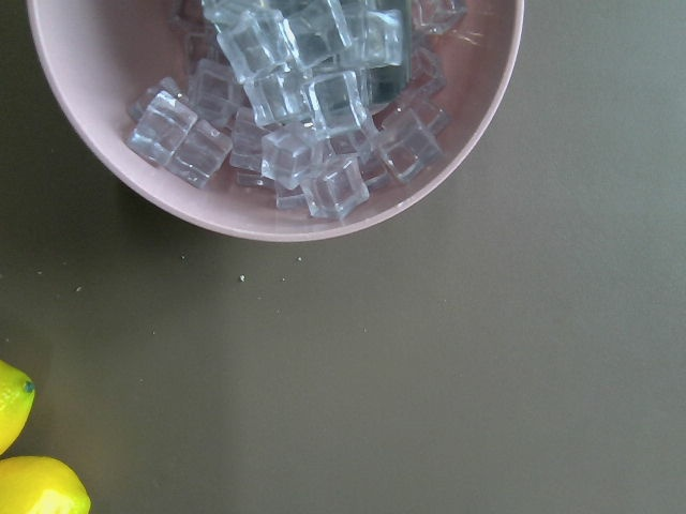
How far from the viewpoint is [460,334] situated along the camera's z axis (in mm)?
321

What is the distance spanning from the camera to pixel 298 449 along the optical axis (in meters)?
0.323

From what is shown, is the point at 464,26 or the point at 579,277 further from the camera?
the point at 579,277

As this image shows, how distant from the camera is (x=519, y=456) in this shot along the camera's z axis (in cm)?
33.3

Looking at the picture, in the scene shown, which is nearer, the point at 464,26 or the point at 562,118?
the point at 464,26

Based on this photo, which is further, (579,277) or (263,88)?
(579,277)

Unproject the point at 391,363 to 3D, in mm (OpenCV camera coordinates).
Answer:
(31, 70, 321)

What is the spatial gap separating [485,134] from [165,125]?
0.187m

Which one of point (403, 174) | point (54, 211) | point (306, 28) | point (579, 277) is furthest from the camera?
point (579, 277)

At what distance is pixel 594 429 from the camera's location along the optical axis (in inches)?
13.18

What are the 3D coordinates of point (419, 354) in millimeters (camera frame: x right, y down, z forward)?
(49, 65, 321)

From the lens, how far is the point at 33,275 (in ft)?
0.983

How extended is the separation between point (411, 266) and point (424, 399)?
0.089m

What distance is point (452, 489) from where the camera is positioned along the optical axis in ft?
1.093

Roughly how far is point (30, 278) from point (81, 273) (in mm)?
31

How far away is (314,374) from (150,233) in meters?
0.134

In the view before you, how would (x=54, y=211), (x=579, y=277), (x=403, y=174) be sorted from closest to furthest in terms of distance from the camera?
(x=403, y=174)
(x=54, y=211)
(x=579, y=277)

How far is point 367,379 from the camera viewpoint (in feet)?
1.052

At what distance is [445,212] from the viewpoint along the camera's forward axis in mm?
311

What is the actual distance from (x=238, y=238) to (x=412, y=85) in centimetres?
13.6

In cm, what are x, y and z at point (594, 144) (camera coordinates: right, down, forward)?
(15.8, -7.0, 31.2)

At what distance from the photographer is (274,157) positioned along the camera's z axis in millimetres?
231

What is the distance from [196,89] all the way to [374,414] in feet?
0.730
